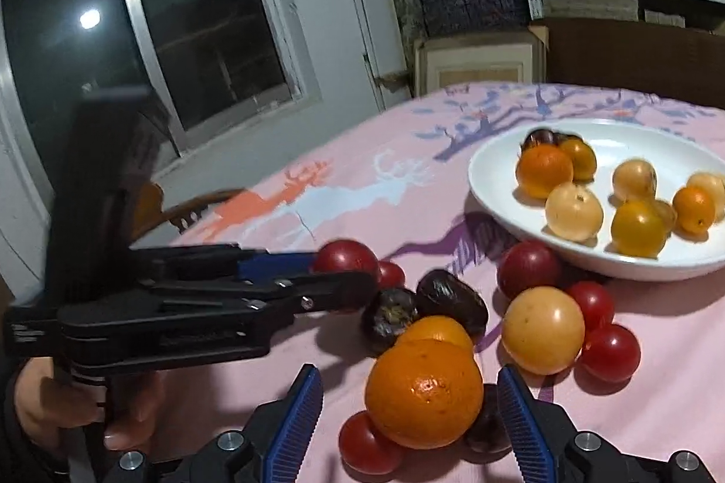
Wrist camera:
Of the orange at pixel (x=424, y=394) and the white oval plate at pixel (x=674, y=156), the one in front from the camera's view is the orange.
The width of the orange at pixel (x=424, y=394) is 4.3 centimetres.
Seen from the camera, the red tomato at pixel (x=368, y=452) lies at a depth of 13.6 centimetres.
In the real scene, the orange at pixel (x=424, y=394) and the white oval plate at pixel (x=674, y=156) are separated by 35.1 centimetres, point to point.
